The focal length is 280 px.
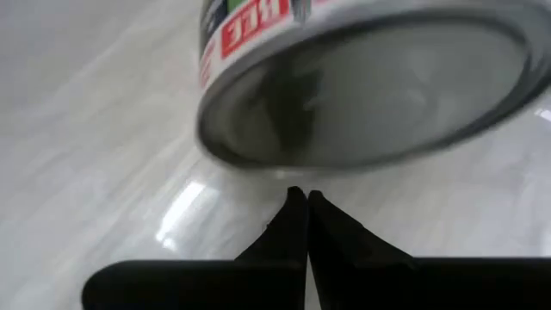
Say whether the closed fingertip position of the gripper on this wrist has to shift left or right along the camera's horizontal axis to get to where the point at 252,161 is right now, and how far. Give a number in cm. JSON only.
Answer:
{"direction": "left", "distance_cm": 2.1}

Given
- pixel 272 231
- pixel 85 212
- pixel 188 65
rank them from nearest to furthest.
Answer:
pixel 272 231 < pixel 85 212 < pixel 188 65

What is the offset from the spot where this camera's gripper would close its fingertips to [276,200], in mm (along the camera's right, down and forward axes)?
(-11, -2, 4)

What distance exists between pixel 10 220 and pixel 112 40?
0.268 ft

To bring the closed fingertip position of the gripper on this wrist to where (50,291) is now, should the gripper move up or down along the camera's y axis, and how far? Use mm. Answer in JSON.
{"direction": "down", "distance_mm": 26}

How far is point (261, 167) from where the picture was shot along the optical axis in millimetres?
118

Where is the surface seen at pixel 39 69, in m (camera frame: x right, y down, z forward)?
(-0.100, -0.037, 0.115)

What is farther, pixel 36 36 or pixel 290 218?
pixel 36 36

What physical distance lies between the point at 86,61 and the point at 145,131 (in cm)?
4.2

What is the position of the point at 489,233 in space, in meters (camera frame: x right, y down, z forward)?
(0.093, 0.033, 0.121)

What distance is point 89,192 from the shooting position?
0.340 feet

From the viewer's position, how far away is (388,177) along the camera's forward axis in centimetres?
12.4

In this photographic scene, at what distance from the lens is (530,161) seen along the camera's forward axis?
13.5cm

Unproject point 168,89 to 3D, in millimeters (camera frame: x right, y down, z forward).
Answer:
(-48, -29, 120)

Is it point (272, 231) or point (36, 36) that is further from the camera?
point (36, 36)

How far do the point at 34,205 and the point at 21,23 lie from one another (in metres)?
0.081

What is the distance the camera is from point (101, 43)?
123 millimetres

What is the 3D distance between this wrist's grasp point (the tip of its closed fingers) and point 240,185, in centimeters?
2.7

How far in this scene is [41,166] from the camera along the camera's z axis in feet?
0.342

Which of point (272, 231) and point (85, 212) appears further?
point (85, 212)

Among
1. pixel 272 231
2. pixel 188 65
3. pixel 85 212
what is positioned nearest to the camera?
pixel 272 231

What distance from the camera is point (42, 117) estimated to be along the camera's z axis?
4.31 inches

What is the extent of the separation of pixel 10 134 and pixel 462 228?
0.616ft

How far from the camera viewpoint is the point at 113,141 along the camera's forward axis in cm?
11.1

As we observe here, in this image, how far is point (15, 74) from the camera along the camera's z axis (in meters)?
0.113

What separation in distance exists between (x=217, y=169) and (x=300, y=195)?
0.117ft

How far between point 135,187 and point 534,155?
184 millimetres
